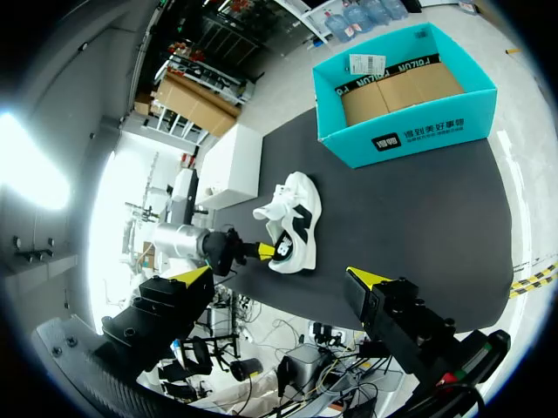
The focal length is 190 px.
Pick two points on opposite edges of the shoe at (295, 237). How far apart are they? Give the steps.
Real size ≈ 23.8 cm
Endpoints: (279, 185), (305, 268)
Apparent size = √((305 − 279)² + (268 − 185)²) = 87 px
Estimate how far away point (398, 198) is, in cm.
35.1
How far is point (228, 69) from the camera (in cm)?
283.6
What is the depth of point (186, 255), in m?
0.46
